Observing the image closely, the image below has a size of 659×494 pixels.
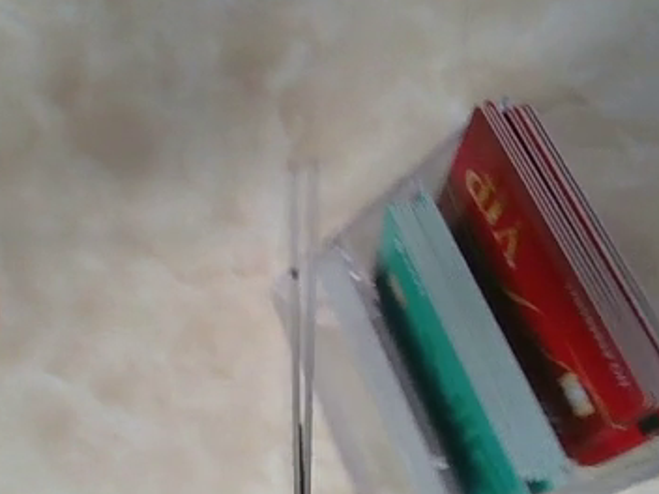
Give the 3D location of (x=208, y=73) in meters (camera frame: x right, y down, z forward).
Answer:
(-0.057, -0.081, 0.353)

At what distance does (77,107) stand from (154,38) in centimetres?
6.1

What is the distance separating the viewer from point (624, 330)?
165 mm

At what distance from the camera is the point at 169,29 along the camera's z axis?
0.37 m

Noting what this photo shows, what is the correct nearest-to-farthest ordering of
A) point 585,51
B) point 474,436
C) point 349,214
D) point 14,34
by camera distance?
point 474,436 < point 585,51 < point 349,214 < point 14,34

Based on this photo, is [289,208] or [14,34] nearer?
[289,208]

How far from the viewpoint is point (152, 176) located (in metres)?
0.36

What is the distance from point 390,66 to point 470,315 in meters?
0.14

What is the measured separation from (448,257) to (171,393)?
0.18m

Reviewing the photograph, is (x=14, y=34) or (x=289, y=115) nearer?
(x=289, y=115)

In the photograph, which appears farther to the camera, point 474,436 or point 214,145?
point 214,145

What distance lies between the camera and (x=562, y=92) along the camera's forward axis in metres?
0.26

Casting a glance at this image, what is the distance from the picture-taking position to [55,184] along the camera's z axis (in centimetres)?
40.1

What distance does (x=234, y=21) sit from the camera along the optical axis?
351 millimetres

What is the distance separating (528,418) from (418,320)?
48 mm

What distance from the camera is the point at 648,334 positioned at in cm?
16.2

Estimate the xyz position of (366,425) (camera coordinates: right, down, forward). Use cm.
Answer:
(1.4, 6.7, 27.4)

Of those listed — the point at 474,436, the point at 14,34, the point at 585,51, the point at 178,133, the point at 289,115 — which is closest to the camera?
the point at 474,436

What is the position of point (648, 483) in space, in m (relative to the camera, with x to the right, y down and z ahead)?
(0.097, 0.072, 0.220)

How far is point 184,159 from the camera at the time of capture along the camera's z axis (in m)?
0.35

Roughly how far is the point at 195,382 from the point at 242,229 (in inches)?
2.80

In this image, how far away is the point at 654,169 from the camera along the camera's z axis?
239mm

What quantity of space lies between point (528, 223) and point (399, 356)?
58mm
